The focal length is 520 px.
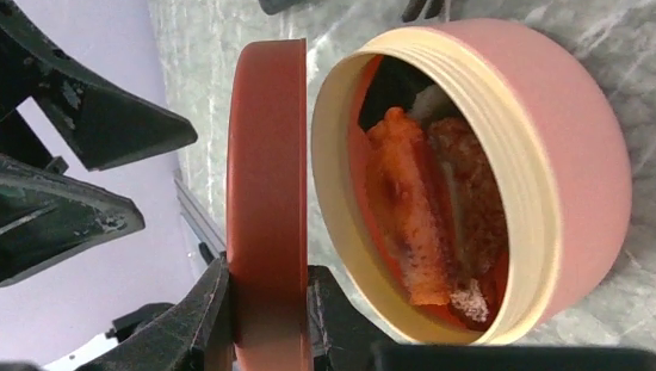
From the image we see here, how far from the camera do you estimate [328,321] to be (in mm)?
96

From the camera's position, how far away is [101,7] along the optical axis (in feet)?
2.009

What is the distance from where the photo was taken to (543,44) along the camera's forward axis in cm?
16.3

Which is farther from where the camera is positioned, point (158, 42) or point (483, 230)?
point (158, 42)

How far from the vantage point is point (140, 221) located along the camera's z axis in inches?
8.23

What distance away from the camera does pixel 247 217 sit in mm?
124

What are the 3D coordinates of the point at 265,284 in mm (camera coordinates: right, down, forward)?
(-15, 24, 125)

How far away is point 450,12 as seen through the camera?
0.211m

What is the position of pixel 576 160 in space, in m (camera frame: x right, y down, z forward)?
(0.067, -0.007, 0.143)

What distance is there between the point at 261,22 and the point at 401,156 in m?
0.217

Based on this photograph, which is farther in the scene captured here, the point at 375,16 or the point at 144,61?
the point at 144,61

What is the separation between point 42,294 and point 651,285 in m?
0.763

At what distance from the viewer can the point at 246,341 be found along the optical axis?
0.423 ft

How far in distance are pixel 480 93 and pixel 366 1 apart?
13.0 cm

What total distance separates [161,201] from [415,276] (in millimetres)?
641

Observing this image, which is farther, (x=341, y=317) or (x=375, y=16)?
(x=375, y=16)

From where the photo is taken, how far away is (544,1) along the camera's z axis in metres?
0.175

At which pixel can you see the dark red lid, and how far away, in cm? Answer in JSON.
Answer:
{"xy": [266, 161], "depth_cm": 12.5}
